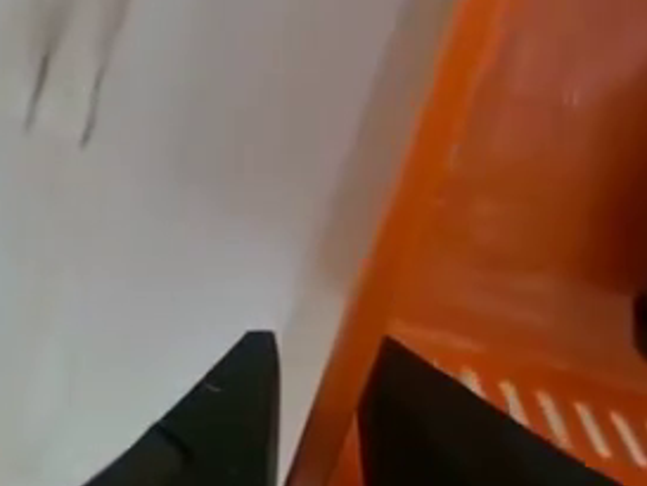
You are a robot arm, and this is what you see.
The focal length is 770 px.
- Guess how far the spot at (475, 321) is from the lens. Measure in centimeters.
= 14.0
- Please report the distance between the lens and the spot at (79, 425). Measure in centimeters.
= 14.7
- How far is it from the spot at (622, 178) over to the spot at (205, 72) (centimeters)?
= 7.2
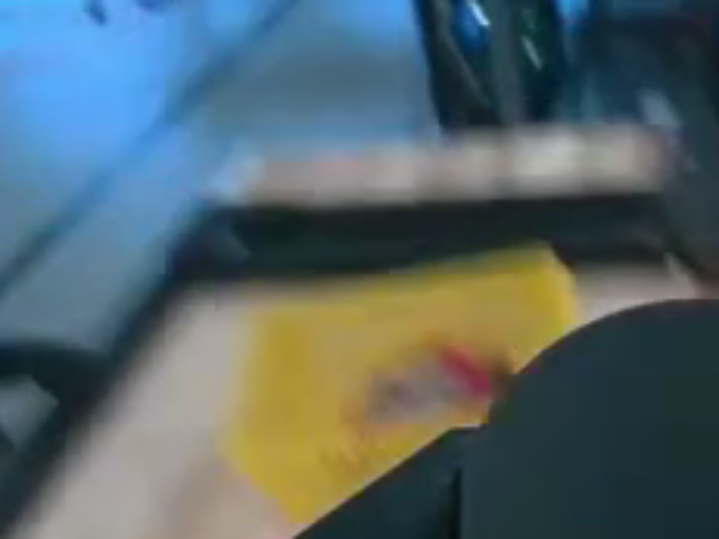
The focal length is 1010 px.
- Guess how far the spot at (216, 26) is from the lens. Measure in centimeters.
= 401.1
- Please report the distance between the lens and the spot at (673, 288). Measure in centimeters.
= 54.8
- How far is it from the spot at (661, 207) over to the spot at (589, 169) (centimeters)?
= 9.1
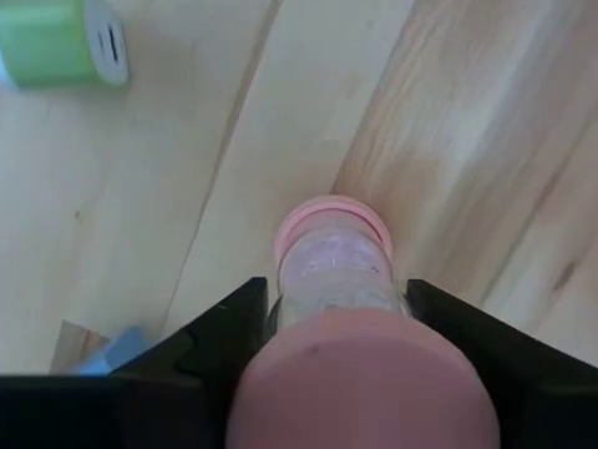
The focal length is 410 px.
- Guess how far the spot at (487, 125) is from the lens. Measure in centimeters.
= 15.2
- Please report the distance between the lens and the spot at (538, 33). Measure in centimeters.
= 14.3
- How far is it from the spot at (487, 125) over to the spot at (33, 336) (centimeters)?
= 21.6
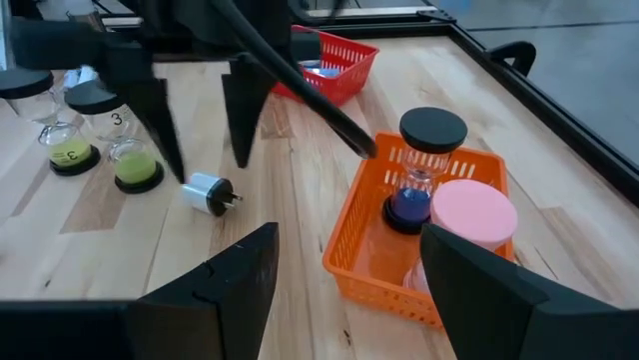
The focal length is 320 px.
- Guess how far the spot at (572, 59) is from the lens. Measure in centimeters.
= 264.3
- Please report the distance between the lens and the spot at (498, 216). Measure in centimeters.
= 17.1
- How far is it from the black-capped hourglass near (419, 165) over to the pink-capped cylinder near (471, 214) (centimeters)?
= 7.2
